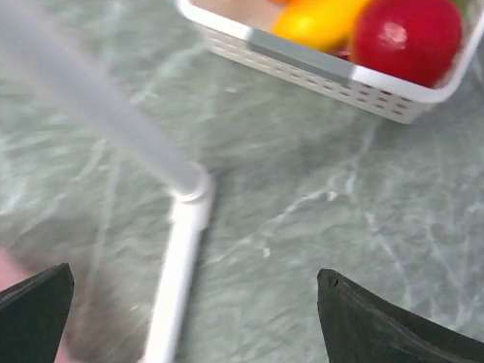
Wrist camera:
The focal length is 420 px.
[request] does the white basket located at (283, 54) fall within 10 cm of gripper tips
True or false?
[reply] false
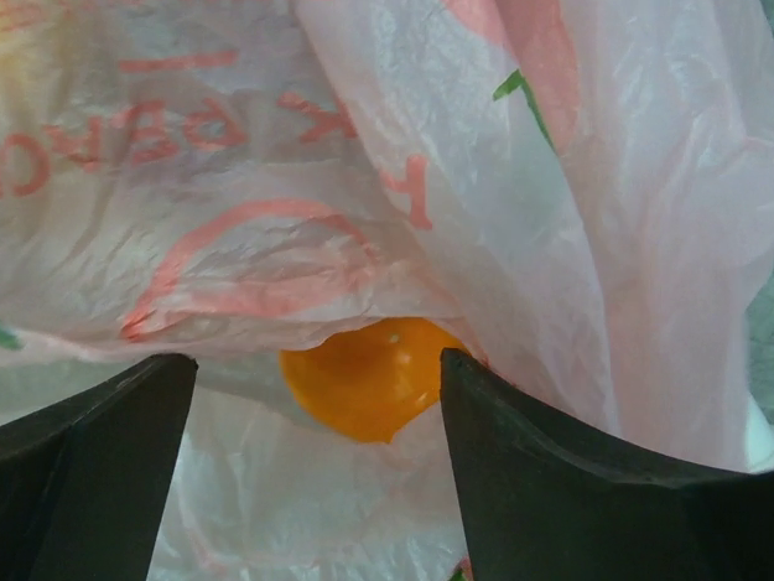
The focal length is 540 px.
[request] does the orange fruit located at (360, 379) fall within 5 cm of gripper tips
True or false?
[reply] true
